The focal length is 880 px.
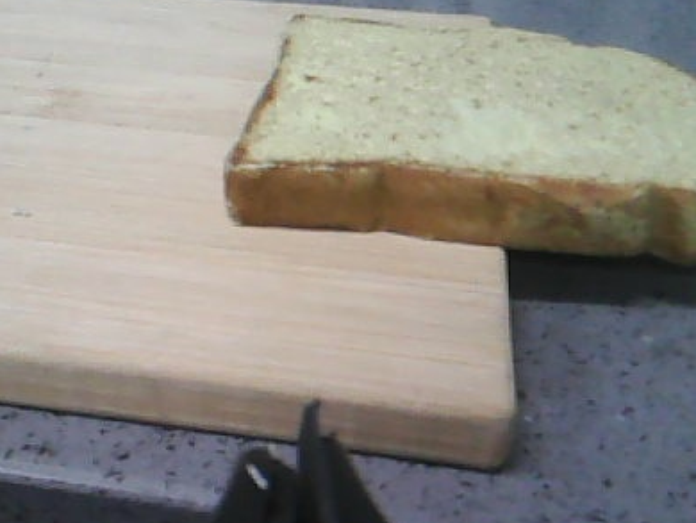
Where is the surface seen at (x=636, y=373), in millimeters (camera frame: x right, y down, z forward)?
(68, 27, 217)

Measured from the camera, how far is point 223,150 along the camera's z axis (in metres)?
0.27

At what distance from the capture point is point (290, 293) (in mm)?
206

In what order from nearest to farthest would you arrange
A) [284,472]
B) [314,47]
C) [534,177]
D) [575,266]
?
[284,472], [534,177], [575,266], [314,47]

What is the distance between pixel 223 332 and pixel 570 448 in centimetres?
7.8

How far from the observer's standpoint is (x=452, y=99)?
264 mm

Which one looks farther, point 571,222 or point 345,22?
point 345,22

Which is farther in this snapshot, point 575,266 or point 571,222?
point 575,266

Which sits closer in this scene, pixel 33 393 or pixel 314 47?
pixel 33 393

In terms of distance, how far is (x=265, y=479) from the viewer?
10.1 centimetres

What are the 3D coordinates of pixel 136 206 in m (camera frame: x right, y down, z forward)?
(-0.057, -0.015, 0.234)

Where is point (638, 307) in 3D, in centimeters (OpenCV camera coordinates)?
(7.6, 1.2, 24.0)

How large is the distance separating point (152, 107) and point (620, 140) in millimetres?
144

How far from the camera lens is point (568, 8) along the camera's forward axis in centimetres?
44.6

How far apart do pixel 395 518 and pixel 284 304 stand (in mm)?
56

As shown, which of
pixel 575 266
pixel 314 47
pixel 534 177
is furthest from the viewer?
pixel 314 47

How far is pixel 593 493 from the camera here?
0.601 feet

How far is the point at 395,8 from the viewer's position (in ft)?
1.42

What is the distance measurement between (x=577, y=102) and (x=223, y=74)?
0.12 m

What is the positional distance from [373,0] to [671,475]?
308 mm

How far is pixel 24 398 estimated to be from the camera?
0.19 m

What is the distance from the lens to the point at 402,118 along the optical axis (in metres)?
0.25
